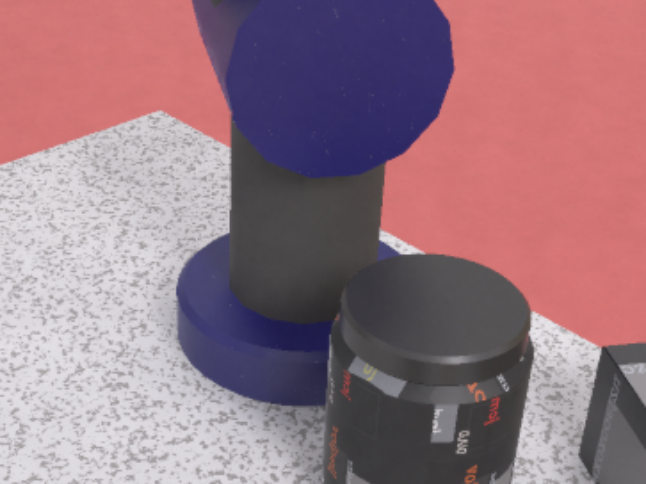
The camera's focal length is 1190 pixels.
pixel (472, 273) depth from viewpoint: 52.0 cm.
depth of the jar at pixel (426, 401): 47.3 cm.
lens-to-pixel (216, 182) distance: 80.3 cm.
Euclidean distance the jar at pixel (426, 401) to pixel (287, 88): 14.9 cm.
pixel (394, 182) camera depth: 222.3 cm.
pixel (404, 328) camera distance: 48.2 cm.
